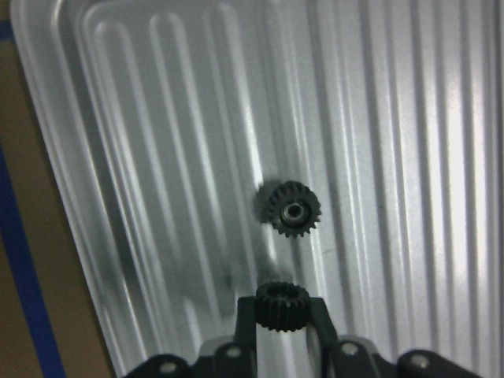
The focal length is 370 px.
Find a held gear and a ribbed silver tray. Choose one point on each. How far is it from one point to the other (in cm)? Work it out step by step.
Held gear: pixel (284, 304), depth ~ 13.9 cm
Ribbed silver tray: pixel (142, 157), depth ~ 15.0 cm
Gap in the image plane ~ 8.0 cm
Depth gap = 15.0 - 13.9 = 1.1 cm
Straight-line distance = sqrt(gap in the image plane**2 + depth gap**2) = sqrt(8.0**2 + 1.1**2) = 8.1 cm
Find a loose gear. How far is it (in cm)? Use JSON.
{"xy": [292, 208], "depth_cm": 15.1}
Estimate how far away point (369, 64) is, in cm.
14.9
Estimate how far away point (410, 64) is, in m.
0.151
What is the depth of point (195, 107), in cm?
14.7
